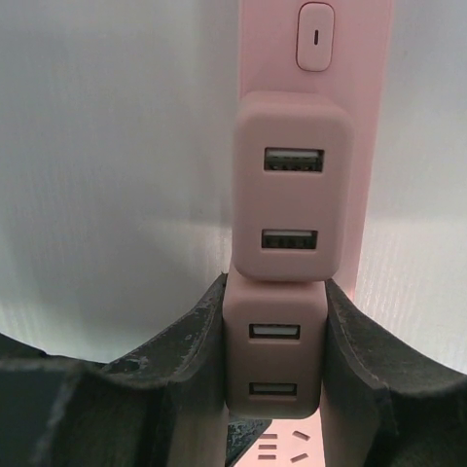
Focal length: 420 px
**Tell me how far the end effector's fingertips are from the plug near <273, 350>. Use centimetres. Leave out the unit.**
4.6

